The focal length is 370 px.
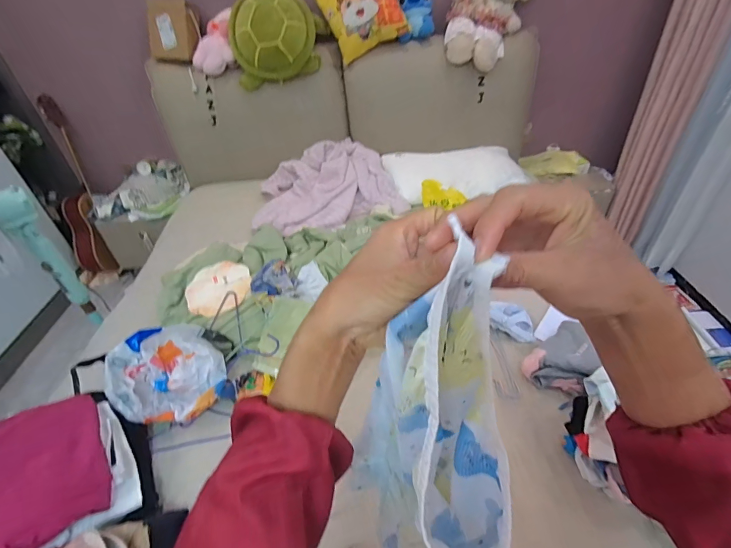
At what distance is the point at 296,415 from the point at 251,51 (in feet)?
6.219

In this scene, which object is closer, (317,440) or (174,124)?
(317,440)

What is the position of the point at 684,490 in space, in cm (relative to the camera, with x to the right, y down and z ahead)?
(21.3, 14.5, 24.4)

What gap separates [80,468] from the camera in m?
0.695

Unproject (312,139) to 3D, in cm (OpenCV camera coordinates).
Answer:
(-28.1, -72.0, 195.6)

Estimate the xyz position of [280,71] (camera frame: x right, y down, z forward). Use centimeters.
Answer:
(-40.0, -95.6, 172.4)

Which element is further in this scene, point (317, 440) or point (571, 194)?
point (317, 440)

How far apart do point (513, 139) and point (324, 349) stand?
7.104 ft

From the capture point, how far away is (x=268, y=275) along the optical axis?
3.794 feet

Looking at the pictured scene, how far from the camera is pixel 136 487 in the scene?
0.741 m

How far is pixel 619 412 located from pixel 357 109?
1.940 m

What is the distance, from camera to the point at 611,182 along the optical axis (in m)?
2.084

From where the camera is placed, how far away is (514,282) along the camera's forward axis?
204 mm

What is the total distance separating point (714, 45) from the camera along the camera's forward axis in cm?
150.9

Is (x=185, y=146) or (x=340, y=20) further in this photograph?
(x=185, y=146)

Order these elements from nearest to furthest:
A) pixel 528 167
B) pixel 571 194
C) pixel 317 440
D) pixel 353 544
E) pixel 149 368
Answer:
pixel 571 194, pixel 317 440, pixel 353 544, pixel 149 368, pixel 528 167

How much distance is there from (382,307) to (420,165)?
173.0 cm

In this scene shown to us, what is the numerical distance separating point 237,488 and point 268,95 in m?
1.935

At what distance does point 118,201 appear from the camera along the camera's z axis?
7.178 feet

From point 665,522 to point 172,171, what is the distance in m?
2.682

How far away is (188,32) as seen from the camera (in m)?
1.803

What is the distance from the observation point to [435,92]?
6.135 feet

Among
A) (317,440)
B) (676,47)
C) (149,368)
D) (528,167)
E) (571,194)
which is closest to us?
(571,194)
